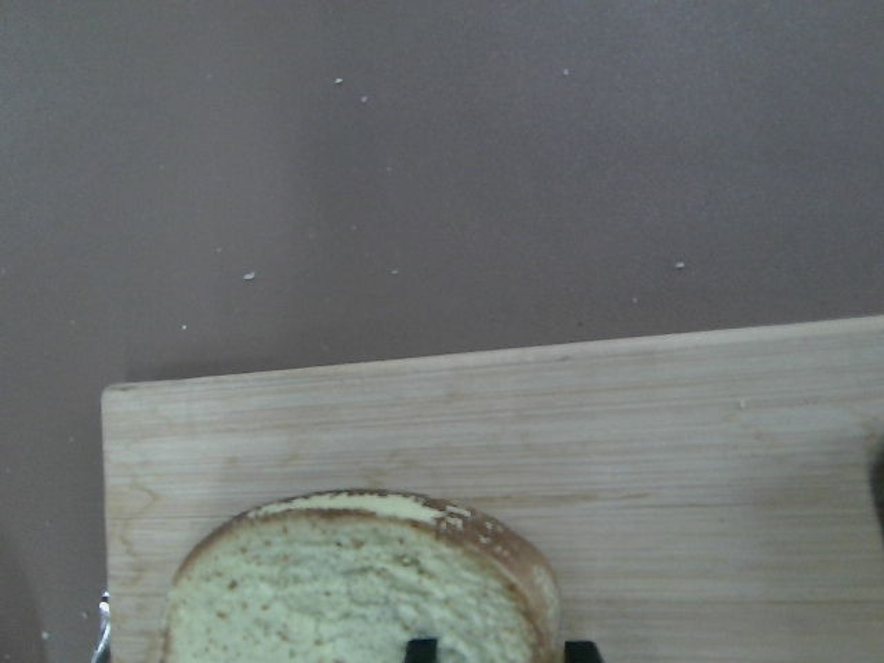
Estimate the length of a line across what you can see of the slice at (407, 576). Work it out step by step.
True size: about 9.8 cm
Edges: (174, 576), (553, 576)
Size in the image = 553 - 174 = 379 px
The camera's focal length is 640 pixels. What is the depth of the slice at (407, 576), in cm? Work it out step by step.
Distance = focal length * true size / size in the image = 640 * 9.8 / 379 = 16.5 cm
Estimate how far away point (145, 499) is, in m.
0.191
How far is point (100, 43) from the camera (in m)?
0.232
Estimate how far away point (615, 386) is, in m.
0.160
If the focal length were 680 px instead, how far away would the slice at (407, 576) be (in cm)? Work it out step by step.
Distance = focal length * true size / size in the image = 680 * 9.8 / 379 = 17.6 cm
